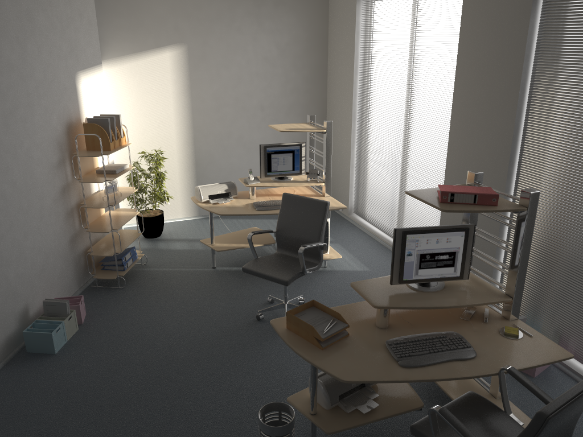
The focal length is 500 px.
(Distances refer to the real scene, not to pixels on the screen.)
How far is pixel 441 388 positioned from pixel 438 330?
2.17 ft

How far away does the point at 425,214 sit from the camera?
17.8 ft

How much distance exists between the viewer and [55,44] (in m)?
4.51

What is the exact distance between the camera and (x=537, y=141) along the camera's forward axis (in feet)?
12.9

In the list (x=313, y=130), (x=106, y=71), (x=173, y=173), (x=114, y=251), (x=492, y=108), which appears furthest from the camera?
(x=173, y=173)

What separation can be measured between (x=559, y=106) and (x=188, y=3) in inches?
177

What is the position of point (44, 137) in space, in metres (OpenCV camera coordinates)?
(-2.15, -0.71, 4.39)

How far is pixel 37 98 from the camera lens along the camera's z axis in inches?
168

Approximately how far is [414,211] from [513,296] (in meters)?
2.61

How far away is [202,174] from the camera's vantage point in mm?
6960

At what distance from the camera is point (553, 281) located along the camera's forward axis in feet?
12.9

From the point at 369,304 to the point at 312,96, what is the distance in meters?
4.48

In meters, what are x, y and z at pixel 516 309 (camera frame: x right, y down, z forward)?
(1.40, 0.56, 3.13)

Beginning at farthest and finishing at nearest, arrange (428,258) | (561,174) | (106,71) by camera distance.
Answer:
(106,71)
(561,174)
(428,258)

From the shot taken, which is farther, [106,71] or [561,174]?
[106,71]

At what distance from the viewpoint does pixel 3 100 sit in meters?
3.85

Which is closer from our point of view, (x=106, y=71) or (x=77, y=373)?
(x=77, y=373)

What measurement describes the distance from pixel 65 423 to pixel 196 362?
3.27 feet

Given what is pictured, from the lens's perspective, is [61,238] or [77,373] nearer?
[77,373]

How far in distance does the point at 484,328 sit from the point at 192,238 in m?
4.16

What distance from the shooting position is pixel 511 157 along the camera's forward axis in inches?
163

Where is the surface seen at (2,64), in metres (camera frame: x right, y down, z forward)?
(-2.19, -1.17, 3.83)

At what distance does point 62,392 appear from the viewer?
362 cm
